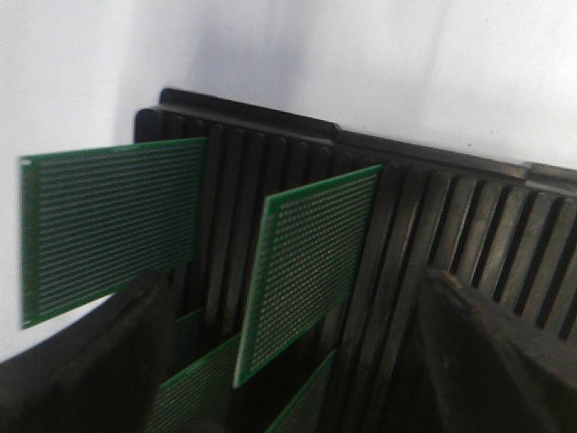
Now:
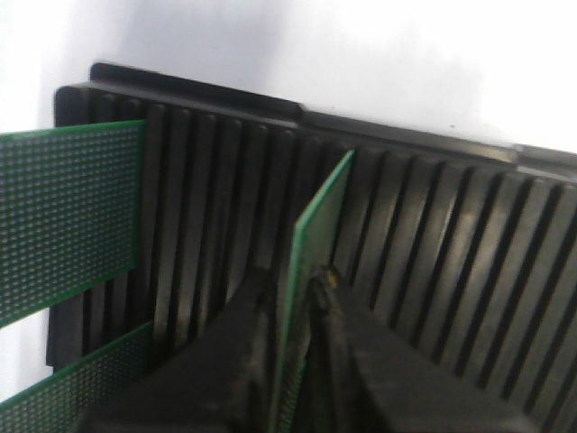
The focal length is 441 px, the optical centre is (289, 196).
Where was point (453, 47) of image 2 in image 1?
[471, 76]
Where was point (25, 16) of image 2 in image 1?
[106, 49]
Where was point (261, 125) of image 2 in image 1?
[302, 142]
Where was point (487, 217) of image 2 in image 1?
[497, 225]
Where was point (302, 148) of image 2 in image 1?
[336, 162]
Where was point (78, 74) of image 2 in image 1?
[149, 97]
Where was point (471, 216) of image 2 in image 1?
[482, 224]
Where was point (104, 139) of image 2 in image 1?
[174, 152]
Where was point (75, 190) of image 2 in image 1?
[148, 194]
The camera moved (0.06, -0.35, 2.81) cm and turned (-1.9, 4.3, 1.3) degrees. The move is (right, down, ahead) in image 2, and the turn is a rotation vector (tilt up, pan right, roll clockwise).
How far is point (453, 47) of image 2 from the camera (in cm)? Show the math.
In image 1: (471, 76)
Lens distortion: small
Without the rotation = (471, 76) rotated by (1.9, -4.3, -1.3) degrees = (432, 60)
Parallax in x = 432 - 453 = -21 px
Pixels from centre = 432 - 289 = 143 px
Depth = (focal length * move right - pixels from centre * move ahead) / parallax = (441 * 0.06 - 143 * 2.81) / (-21) = (26.46 - 401.83) / (-21) = -375.37 / (-21) = 17.9 cm
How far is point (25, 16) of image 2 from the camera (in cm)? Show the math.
In image 1: (106, 49)
Lens distortion: small
Without the rotation = (106, 49) rotated by (1.9, -4.3, -1.3) degrees = (60, 32)
Parallax in x = 60 - 25 = 35 px
Pixels from centre = 60 - 289 = -229 px
Depth = (focal length * move right - pixels from centre * move ahead) / parallax = (441 * 0.06 - (-229) * 2.81) / 35 = (26.46 - (-643.49)) / 35 = 669.95 / 35 = 19.1 cm
